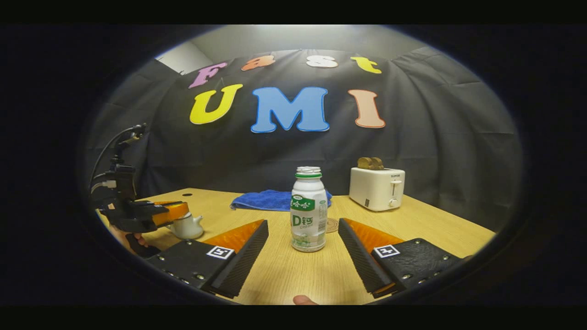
Of the small white ceramic teapot near (186,225) and the spot at pixel (401,191), which has the smaller depth? -> The small white ceramic teapot near (186,225)
